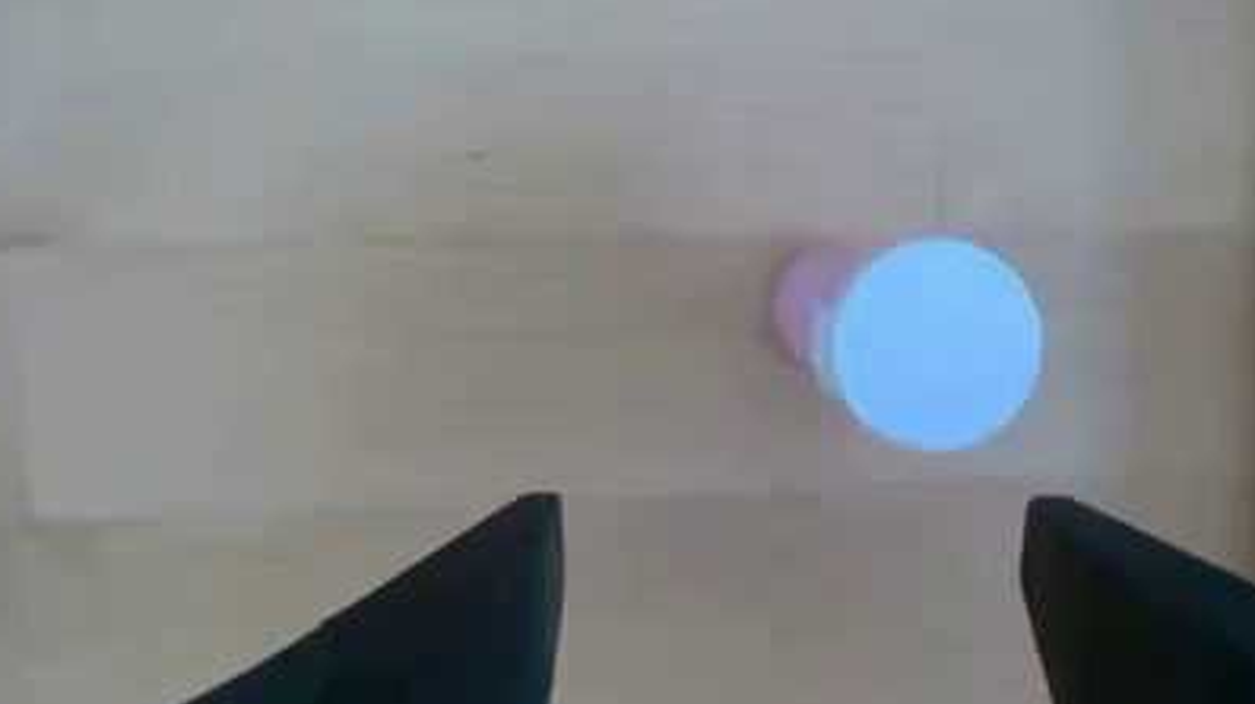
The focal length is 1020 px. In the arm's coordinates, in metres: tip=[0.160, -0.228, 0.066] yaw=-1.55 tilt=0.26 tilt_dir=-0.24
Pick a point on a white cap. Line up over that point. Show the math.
White cap: pixel (933, 325)
Going straight down, the gripper lands at: (744, 405)
Offset right in the picture ≈ 0.018 m
Offset up in the picture ≈ 0.020 m
Picture right, in the arm's axes = (cos(yaw), sin(yaw)) = (cos(-1.55), sin(-1.55)) = (0.021, -1.000)
Picture up, in the arm's axes = (-sin(yaw), cos(yaw)) = (1.000, 0.021)
Move = offset right * picture right + offset up * picture up = 0.018 * (0.021, -1.000) + 0.020 * (1.000, 0.021) = (0.020, -0.018) m
New position = tip + move = (0.160, -0.228) + (0.020, -0.018) = (0.180, -0.246) m
Length of the move = sqrt(0.020^2 + (-0.018)^2) = 0.027 m
Already lined up (within 0.02 m)? 0.027 >= 0.02, so no
